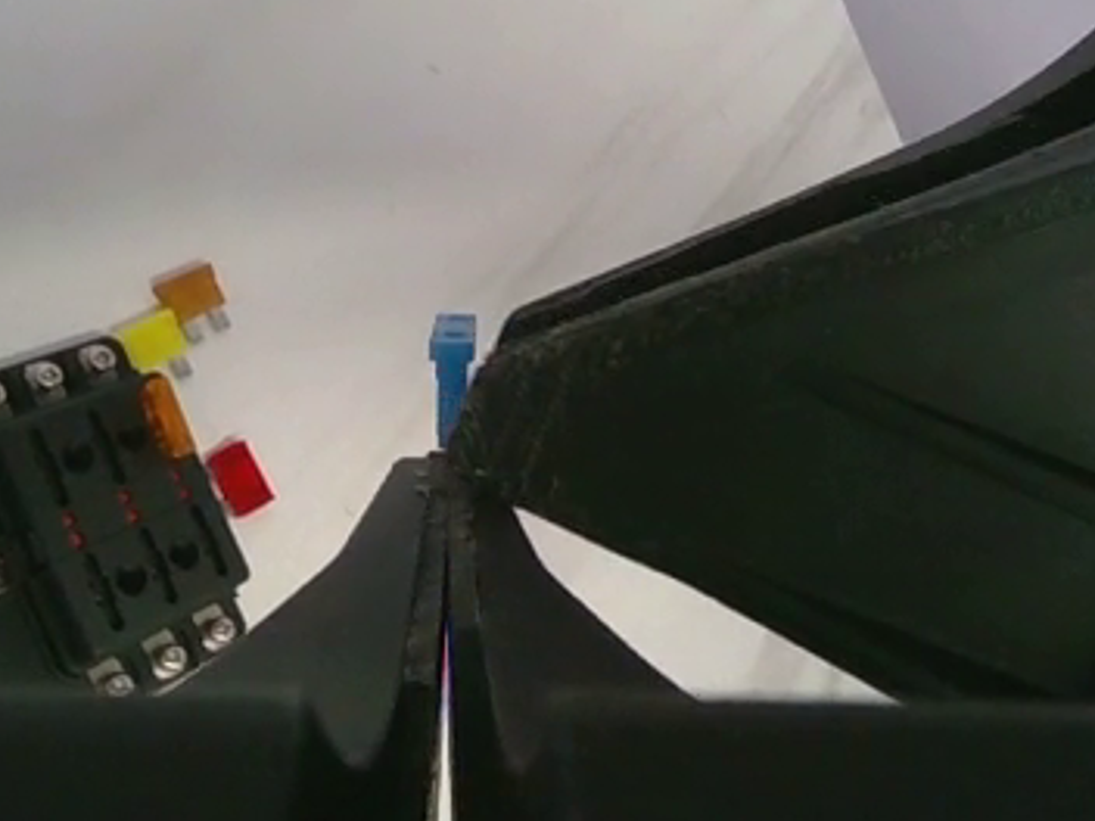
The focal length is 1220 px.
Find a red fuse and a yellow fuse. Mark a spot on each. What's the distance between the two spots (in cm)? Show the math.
Red fuse: at (237, 477), depth ≈ 32.1 cm
Yellow fuse: at (153, 340), depth ≈ 31.7 cm
Difference across the image ≈ 4.2 cm
Depth difference = 32.1 - 31.7 = 0.4 cm
Distance = √(difference across the image² + depth difference²) = √(4.2² + 0.4²) = 4.2 cm
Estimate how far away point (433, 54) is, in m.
0.432
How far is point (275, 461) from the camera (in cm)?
33.3
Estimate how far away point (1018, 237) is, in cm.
10.7
